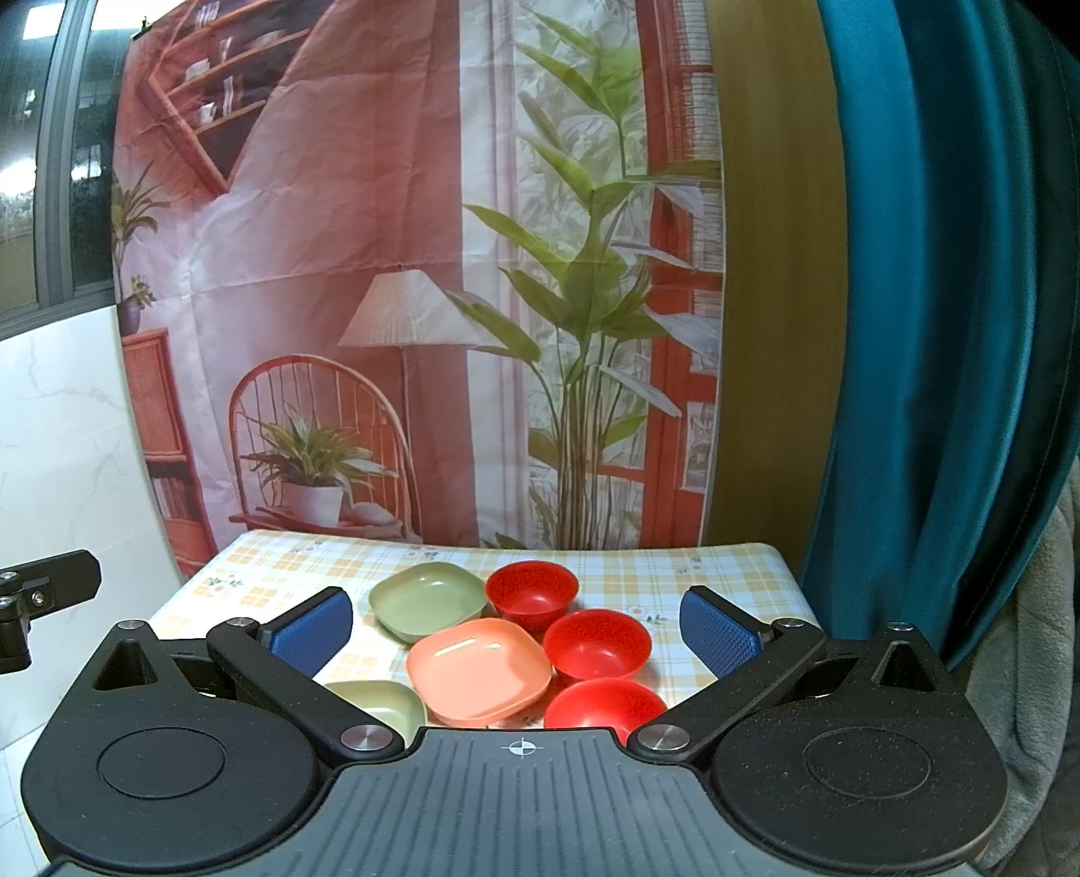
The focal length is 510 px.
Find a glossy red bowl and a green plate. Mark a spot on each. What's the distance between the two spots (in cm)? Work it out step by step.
Glossy red bowl: at (620, 704), depth ≈ 44.6 cm
Green plate: at (422, 601), depth ≈ 66.2 cm
Difference in the image plane ≈ 23.3 cm
Depth difference = 66.2 − 44.6 = 21.6 cm
Straight-line distance = √(difference in the image plane² + depth difference²) = √(23.3² + 21.6²) = 31.8 cm
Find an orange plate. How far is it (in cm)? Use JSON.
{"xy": [478, 671], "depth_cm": 53.6}
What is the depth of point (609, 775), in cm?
5.0
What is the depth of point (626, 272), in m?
0.669
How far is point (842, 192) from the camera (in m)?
0.573
